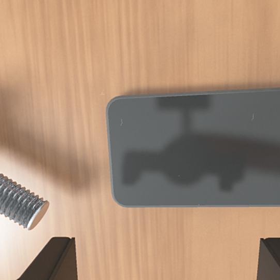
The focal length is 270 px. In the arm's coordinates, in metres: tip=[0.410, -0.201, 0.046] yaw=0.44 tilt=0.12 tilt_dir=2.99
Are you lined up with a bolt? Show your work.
Bolt: pixel (3, 193)
Going straight down, the gripper lands at: (172, 203)
Gap right in the picture ≈ -0.097 m
Gap up in the picture ≈ 0.010 m
Picture right, in the arm's axes = (cos(yaw), sin(yaw)) = (cos(0.44), sin(0.44)) = (0.905, 0.426)
Picture up, in the arm's axes = (-sin(yaw), cos(yaw)) = (-0.426, 0.905)
Move = gap right × picture right + gap up × picture up = -0.097 × (0.905, 0.426) + 0.010 × (-0.426, 0.905) = (-0.092, -0.032) m
Target = tip + move = (0.410, -0.201) + (-0.092, -0.032) = (0.318, -0.233) m
Distance to move = √((-0.092)² + (-0.032)²) = 0.097 m
Lined up (within 0.02 m)? 0.097 ≥ 0.02, so no
